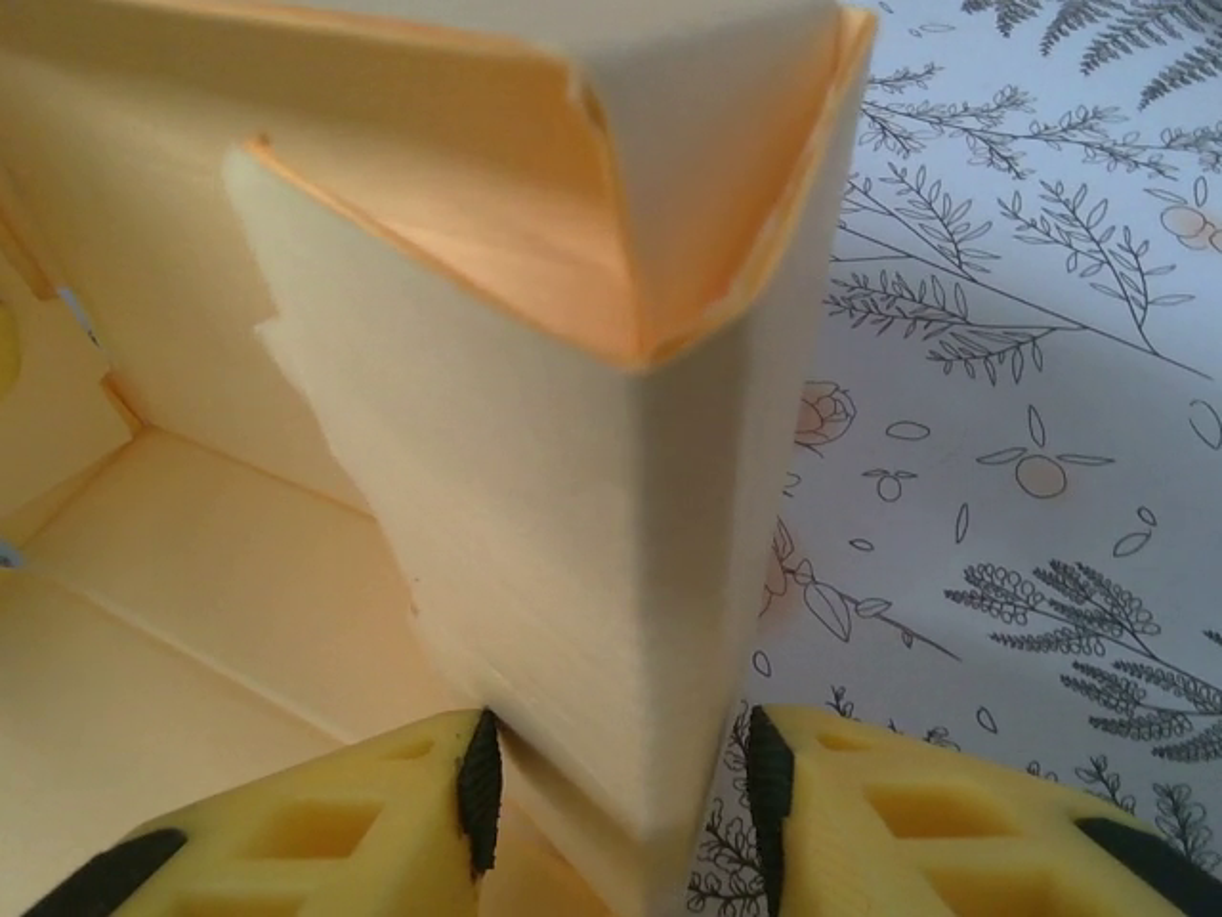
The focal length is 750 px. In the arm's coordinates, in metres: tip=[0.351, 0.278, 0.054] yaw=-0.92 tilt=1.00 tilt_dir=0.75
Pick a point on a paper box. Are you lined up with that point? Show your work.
Paper box: at (354, 568)
Where the gripper would land, going straight down: (656, 785)
Gap right in the image ≈ -0.057 m
Gap up in the image ≈ 0.039 m
Image right, in the arm's axes = (cos(yaw), sin(yaw)) = (cos(-0.92), sin(-0.92)) = (0.606, -0.796)
Image up, in the arm's axes = (-sin(yaw), cos(yaw)) = (0.796, 0.606)
Move = gap right * image right + gap up * image up = -0.057 * (0.606, -0.796) + 0.039 * (0.796, 0.606) = (-0.003, 0.069) m
New position = tip + move = (0.351, 0.278) + (-0.003, 0.069) = (0.348, 0.347) m
Distance to move = sqrt((-0.003)^2 + 0.069^2) = 0.069 m
Lined up (within 0.02 m)? 0.069 >= 0.02, so no
